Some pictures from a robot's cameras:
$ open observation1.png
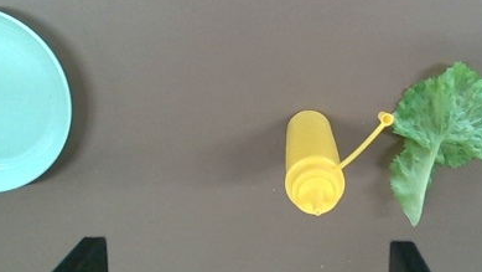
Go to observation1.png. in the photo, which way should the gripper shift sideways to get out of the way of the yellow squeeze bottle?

left

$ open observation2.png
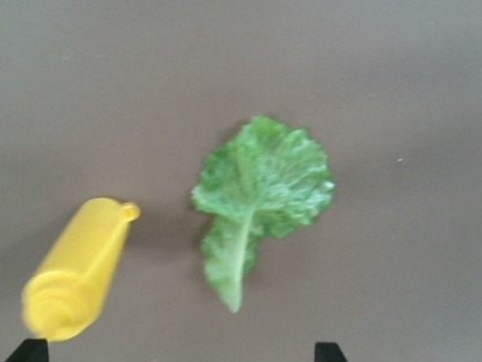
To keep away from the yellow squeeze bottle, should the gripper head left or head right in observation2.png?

right

